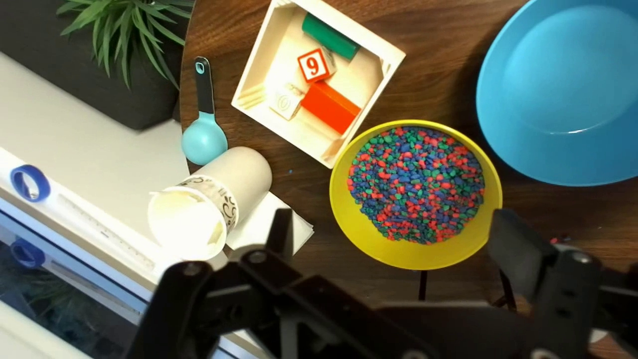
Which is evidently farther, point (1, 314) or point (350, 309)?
point (1, 314)

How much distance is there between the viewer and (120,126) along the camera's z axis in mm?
1160

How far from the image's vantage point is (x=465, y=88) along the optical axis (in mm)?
381

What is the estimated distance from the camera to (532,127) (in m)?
0.372

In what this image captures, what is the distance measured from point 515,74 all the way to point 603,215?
0.187 metres

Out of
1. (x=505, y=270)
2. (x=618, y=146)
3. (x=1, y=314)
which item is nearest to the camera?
(x=505, y=270)

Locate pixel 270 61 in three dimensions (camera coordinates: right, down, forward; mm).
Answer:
(-59, -136, 417)

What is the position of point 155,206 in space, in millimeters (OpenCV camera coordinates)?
(-173, 26, 381)

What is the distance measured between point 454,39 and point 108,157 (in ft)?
3.330

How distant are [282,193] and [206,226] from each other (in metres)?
0.121

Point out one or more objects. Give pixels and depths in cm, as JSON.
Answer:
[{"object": "teal scoop", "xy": [204, 139], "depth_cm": 47.6}]

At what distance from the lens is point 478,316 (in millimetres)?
92

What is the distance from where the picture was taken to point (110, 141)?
1097 millimetres

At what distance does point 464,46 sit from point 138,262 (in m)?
0.934

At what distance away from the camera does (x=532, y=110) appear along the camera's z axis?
1.200 ft

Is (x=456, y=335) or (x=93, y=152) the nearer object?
(x=456, y=335)

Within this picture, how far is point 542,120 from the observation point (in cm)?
36.7

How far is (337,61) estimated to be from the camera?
15.90 inches
